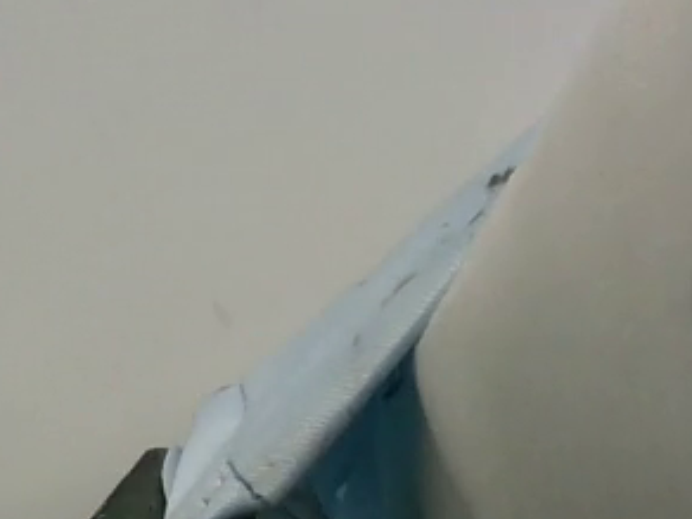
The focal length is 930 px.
> Tell me the distance from the viewpoint to the spot at pixel (x=133, y=318).
A. 73.2 cm B. 105.8 cm
A
> How far is the spot at pixel (x=133, y=318) to the spot at pixel (x=5, y=446)?
A. 16.8 cm B. 35.8 cm C. 7.9 cm
A
> Find the depth of the spot at pixel (x=48, y=394).
A. 44.5 cm B. 74.4 cm
B
> What is the distance between the camera and the spot at pixel (x=5, y=446)?
A. 75.8 cm B. 41.1 cm
A
> Tell me the distance between the camera and the spot at pixel (x=569, y=3).
A. 122.8 cm B. 41.3 cm C. 23.9 cm D. 71.2 cm
D
> How far is the spot at pixel (x=15, y=86) to the spot at pixel (x=453, y=174)?
A. 61.0 cm B. 34.3 cm
B
> Find the distance between the spot at pixel (x=27, y=278) and the camera.
A. 67.9 cm B. 139.3 cm C. 33.1 cm D. 16.1 cm
A
> depth of the spot at pixel (x=15, y=86)
A. 28.2 cm B. 13.3 cm C. 59.9 cm D. 6.3 cm
C
